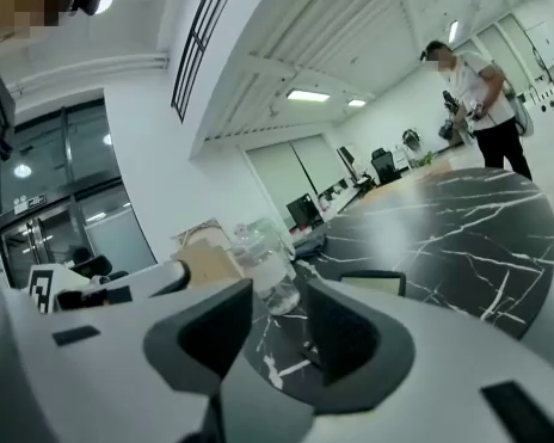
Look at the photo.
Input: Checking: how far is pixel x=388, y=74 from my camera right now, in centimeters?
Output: That's 342.5cm.
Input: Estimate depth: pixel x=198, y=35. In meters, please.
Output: Close to 1.569m.
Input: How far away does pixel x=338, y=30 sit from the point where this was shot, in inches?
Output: Somewhere near 63.6in.
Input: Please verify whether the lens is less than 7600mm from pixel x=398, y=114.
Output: yes
